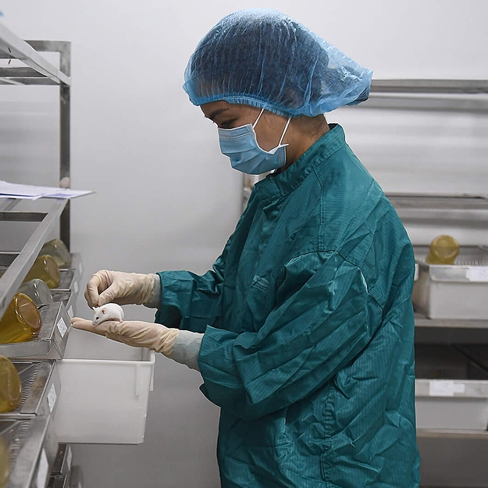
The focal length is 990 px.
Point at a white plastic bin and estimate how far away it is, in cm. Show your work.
Position in the image: (102, 390)
Opposite edges: (97, 442), (107, 339)
Apparent size = √((107 - 97)² + (442 - 339)²) = 103 px
Actual size ≈ 18.3 cm
Distance = focal length × actual size / apparent size = 990 × 18.3 / 103 = 175.9 cm
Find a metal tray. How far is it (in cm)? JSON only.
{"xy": [473, 286], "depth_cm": 235.5}
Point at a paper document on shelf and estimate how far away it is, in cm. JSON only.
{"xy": [25, 191], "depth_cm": 195.0}
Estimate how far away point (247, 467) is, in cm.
168.4
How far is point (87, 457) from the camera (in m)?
2.79
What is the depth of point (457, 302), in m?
2.37
